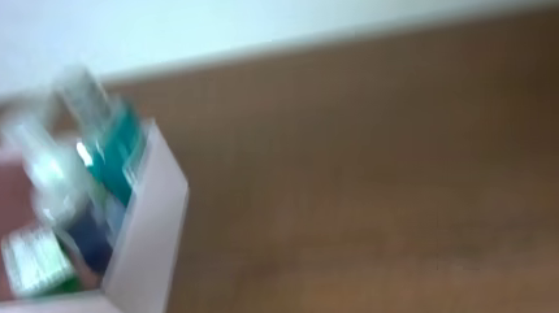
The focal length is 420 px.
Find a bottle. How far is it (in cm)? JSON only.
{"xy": [112, 133], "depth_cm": 35.4}
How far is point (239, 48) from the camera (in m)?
0.66
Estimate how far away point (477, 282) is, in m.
0.35
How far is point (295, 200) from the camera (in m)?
0.44
